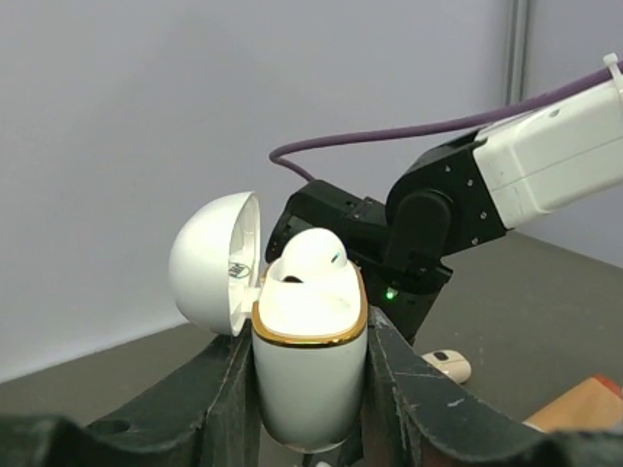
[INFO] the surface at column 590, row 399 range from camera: 51 centimetres
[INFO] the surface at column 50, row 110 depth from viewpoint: 61 centimetres
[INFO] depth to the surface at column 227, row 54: 70 centimetres
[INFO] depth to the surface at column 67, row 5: 59 centimetres
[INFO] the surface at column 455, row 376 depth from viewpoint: 58 centimetres
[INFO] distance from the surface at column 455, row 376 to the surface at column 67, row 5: 56 centimetres
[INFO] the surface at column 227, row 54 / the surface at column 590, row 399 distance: 55 centimetres
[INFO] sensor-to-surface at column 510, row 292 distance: 77 centimetres
